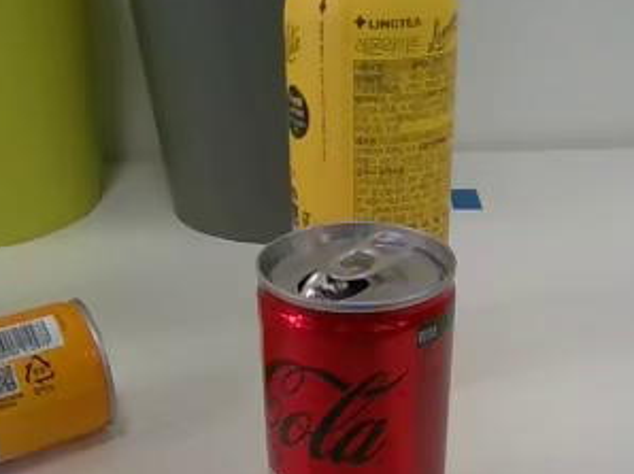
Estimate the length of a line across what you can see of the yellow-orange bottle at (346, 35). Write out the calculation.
True span ≈ 5.9 cm
Endpoints: (286, 35), (456, 35)
Span in the image = 456 − 286 = 170 px
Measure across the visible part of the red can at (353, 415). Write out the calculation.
True span ≈ 4.9 cm
Endpoints: (267, 415), (445, 415)
Span in the image = 445 − 267 = 178 px
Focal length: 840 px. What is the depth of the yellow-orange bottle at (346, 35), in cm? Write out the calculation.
Depth = focal length × true span ÷ span in the image = 840 × 5.9 ÷ 170 = 29.2 cm
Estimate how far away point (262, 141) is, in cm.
45.9
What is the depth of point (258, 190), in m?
0.48
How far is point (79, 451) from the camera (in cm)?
32.1
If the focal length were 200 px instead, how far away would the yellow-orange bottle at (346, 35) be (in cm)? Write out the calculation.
Depth = focal length × true span ÷ span in the image = 200 × 5.9 ÷ 170 = 6.9 cm
